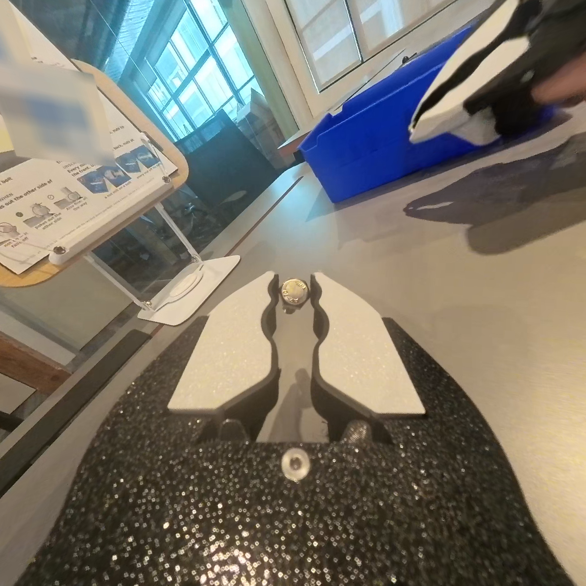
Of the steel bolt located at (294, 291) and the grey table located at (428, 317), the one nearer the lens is the steel bolt.
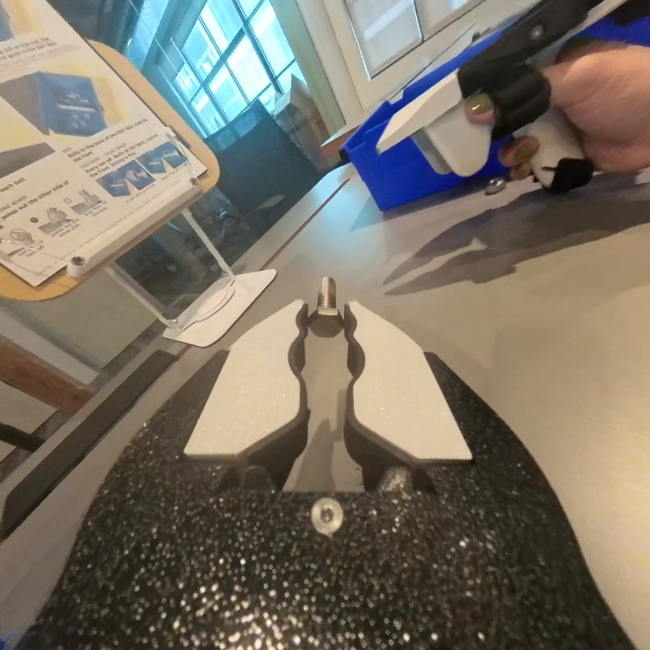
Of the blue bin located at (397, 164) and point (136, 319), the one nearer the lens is the blue bin located at (397, 164).
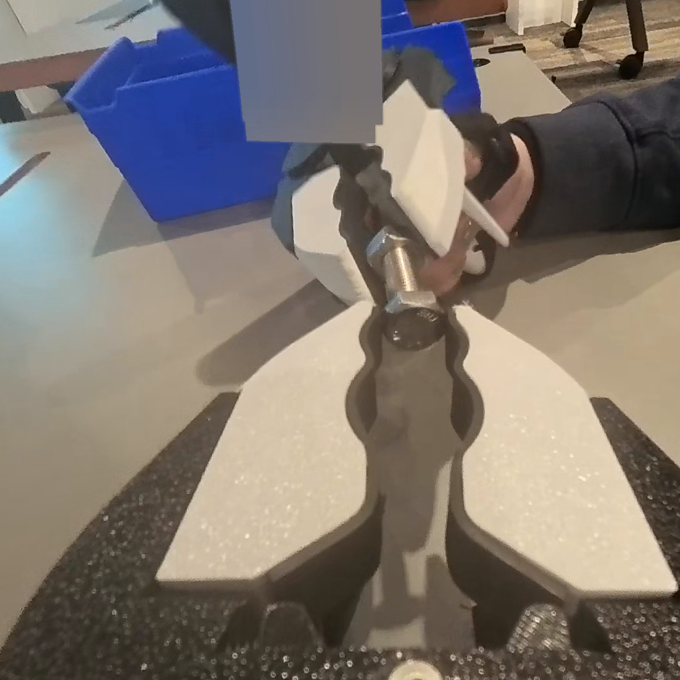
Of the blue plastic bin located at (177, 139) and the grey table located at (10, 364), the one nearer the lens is the grey table.
